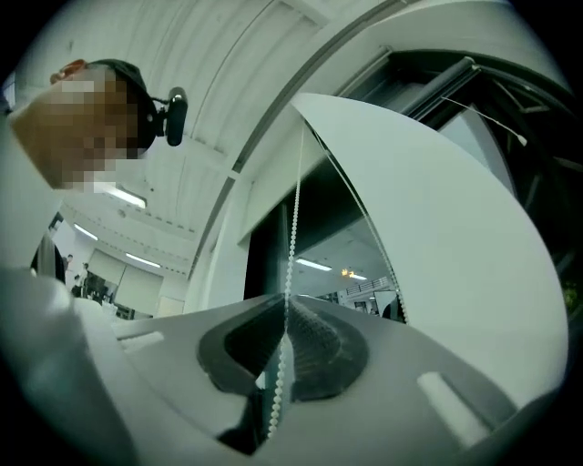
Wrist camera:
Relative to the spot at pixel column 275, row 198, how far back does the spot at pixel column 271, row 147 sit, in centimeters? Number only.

35.0

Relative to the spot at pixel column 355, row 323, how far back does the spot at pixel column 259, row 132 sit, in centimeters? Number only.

98.8

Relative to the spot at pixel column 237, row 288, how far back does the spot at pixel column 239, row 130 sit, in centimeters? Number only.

37.8

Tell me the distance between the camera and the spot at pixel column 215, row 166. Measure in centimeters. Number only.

113.8

